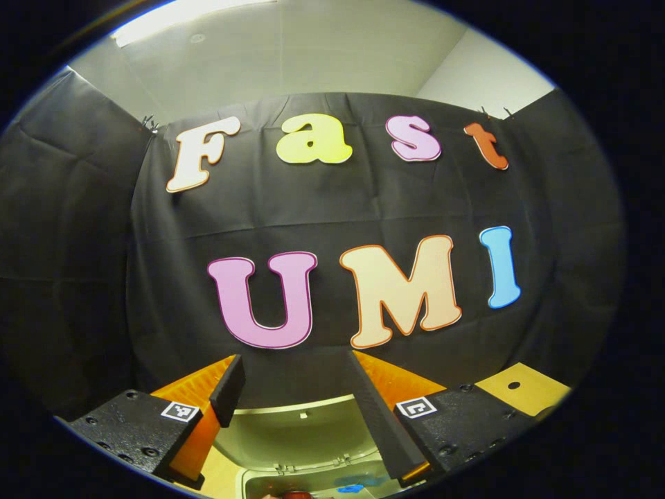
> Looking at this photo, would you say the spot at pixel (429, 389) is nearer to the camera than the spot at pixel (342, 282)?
Yes
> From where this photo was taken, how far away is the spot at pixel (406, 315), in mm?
542 mm
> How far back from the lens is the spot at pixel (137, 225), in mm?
529 mm
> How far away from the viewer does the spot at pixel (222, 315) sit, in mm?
517 mm
